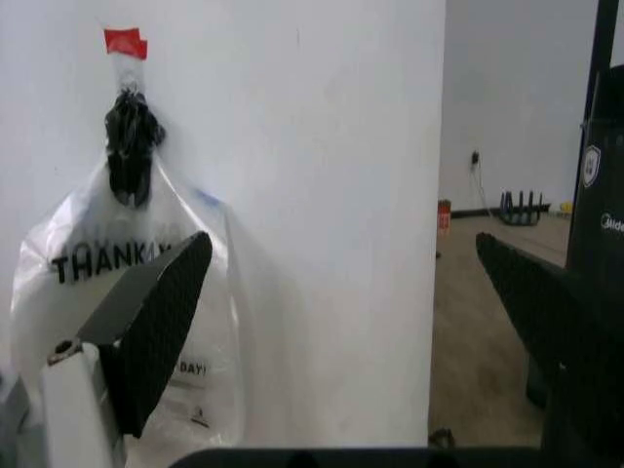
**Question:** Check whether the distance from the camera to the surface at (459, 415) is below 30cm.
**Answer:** No.

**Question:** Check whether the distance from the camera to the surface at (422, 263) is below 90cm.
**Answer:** Yes.

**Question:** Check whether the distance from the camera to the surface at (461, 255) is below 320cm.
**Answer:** Yes.

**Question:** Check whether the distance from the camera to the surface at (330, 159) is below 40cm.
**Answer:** No.

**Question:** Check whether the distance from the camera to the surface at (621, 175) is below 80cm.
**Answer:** Yes.

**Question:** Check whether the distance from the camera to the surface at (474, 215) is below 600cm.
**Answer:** Yes.

